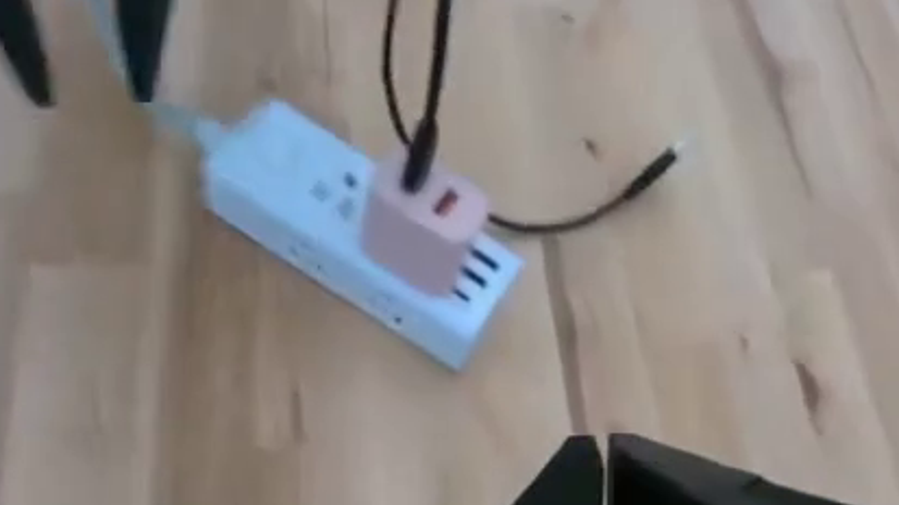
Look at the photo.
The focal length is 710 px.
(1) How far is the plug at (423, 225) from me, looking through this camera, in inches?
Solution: 9.7 inches
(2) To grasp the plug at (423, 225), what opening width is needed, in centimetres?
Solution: 3.9 centimetres
